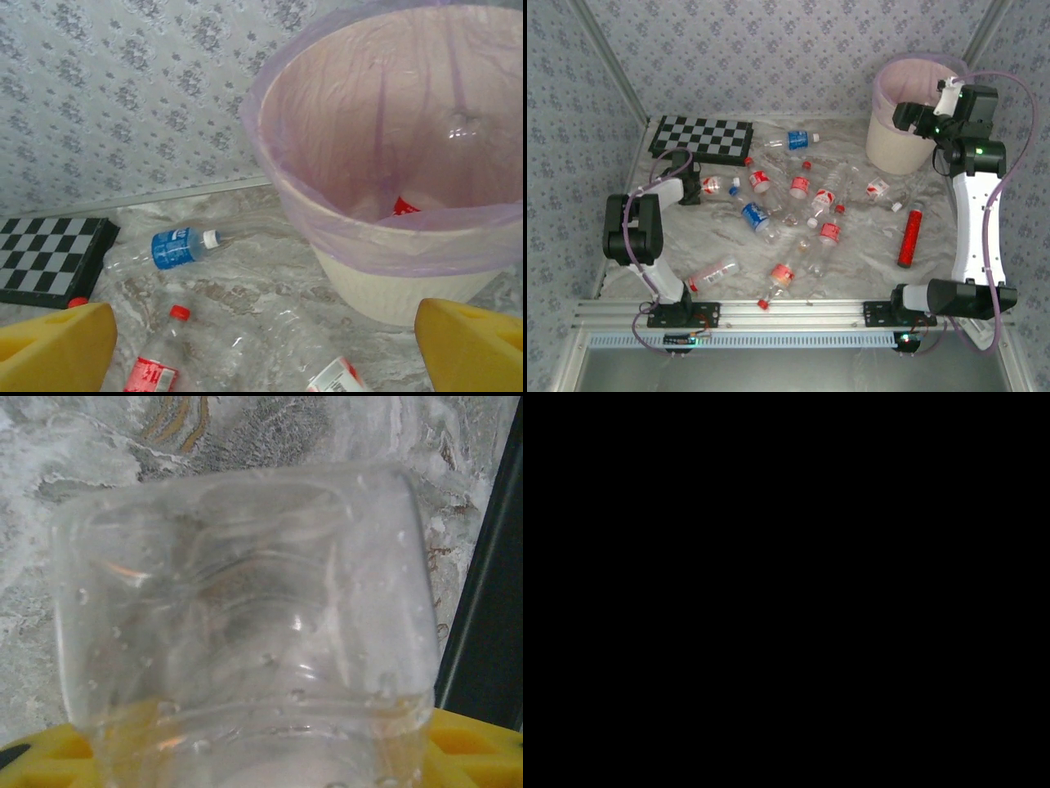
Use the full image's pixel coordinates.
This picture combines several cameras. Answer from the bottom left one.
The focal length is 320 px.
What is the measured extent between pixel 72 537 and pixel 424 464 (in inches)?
5.04

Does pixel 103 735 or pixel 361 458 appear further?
pixel 361 458

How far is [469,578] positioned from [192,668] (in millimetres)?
148

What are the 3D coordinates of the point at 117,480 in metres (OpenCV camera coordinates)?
(-0.036, -0.027, 0.078)

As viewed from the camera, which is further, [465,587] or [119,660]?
[465,587]

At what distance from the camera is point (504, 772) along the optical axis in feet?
0.185

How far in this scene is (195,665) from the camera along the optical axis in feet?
0.317

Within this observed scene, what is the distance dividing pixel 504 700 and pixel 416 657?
1.78 inches

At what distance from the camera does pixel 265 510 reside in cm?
9.9

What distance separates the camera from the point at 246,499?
3.75 inches

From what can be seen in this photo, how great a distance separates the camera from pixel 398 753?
6.8 cm

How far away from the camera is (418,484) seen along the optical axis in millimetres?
129

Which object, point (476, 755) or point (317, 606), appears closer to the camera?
point (476, 755)

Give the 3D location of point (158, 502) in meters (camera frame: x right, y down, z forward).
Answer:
(-0.028, -0.024, 0.083)

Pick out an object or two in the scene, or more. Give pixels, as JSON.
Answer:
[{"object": "clear bottle", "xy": [245, 625]}]

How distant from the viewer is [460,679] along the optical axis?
0.170 meters

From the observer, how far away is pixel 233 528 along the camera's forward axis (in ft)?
0.313

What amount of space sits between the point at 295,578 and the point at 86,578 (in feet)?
0.209
